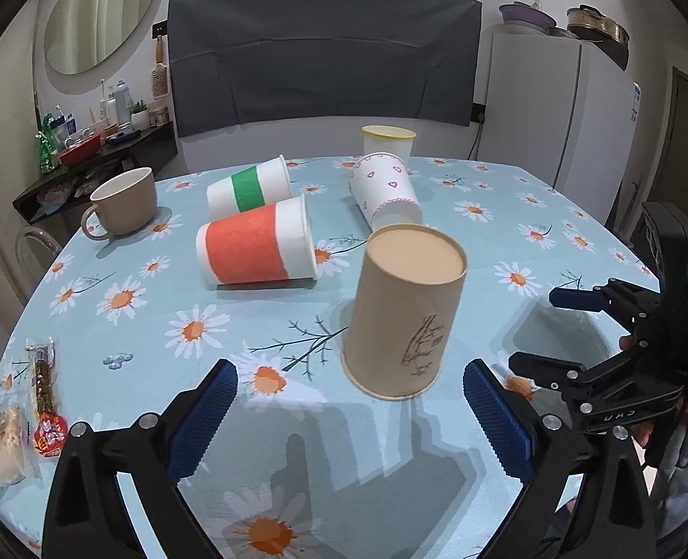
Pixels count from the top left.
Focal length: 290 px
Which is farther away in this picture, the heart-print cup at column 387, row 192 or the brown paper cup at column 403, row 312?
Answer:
the heart-print cup
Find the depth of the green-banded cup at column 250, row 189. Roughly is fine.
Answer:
27 cm
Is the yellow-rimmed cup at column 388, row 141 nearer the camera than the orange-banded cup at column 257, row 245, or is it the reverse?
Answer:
the orange-banded cup
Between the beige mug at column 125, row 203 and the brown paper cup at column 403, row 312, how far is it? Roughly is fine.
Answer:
35 cm
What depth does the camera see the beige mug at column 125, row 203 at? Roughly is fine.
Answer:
27 cm
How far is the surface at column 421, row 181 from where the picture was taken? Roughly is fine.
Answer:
44 cm
